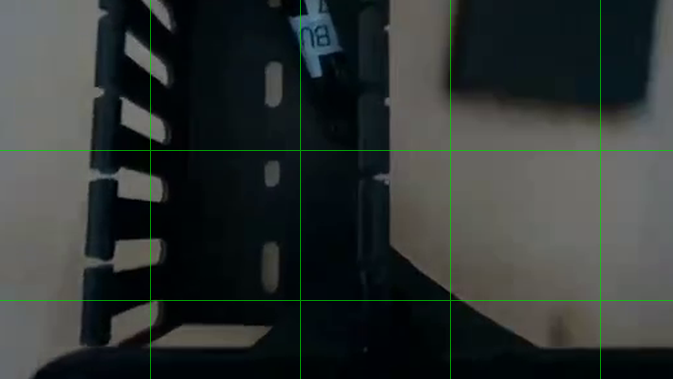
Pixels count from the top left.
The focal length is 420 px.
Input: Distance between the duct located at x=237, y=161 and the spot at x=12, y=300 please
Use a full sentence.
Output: The real-world distance between the duct located at x=237, y=161 and the spot at x=12, y=300 is approximately 0.072 m.
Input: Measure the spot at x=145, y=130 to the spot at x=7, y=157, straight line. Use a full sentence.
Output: The straight-line distance between the spot at x=145, y=130 and the spot at x=7, y=157 is 0.038 m.
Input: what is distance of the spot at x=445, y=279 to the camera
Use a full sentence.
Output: In camera coordinates, the spot at x=445, y=279 has a depth of 0.112 m.
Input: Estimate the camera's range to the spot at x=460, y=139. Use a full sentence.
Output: The camera sees the spot at x=460, y=139 at a depth of 0.114 m.
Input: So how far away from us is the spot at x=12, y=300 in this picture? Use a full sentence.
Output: The distance from the camera to the spot at x=12, y=300 is 0.111 m.
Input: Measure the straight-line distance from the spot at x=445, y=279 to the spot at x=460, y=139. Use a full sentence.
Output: Going straight from the spot at x=445, y=279 to the spot at x=460, y=139 covers 0.038 m.
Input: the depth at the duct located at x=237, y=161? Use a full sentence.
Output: Along the camera's viewing axis, the duct located at x=237, y=161 is 0.114 m out.
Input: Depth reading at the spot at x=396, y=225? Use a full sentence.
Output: From the viewpoint of this photo, the spot at x=396, y=225 is 0.112 m away.
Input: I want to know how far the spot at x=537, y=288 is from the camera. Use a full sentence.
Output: From where the picture was taken, the spot at x=537, y=288 is about 0.111 m away.
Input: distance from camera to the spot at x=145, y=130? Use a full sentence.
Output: In camera coordinates, the spot at x=145, y=130 has a depth of 0.117 m.
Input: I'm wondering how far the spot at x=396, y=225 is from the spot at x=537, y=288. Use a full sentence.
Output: The distance from the spot at x=537, y=288 to the spot at x=396, y=225 is 0.041 m.
